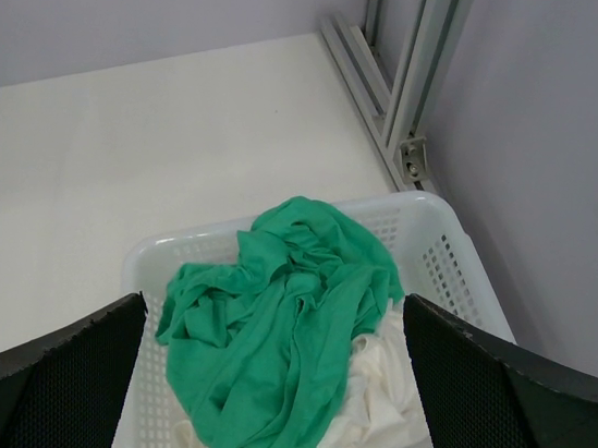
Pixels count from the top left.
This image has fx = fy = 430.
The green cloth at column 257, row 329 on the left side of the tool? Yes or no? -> Yes.
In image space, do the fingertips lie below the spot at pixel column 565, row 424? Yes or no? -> No.
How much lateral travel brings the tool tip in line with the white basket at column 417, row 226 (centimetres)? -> Something like 15.5 cm right.
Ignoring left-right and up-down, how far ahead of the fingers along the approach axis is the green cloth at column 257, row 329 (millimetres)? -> Around 94 mm to go.
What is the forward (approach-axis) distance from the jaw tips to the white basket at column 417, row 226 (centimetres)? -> 23.2 cm.
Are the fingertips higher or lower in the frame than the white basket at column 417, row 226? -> The fingertips are lower in the frame.
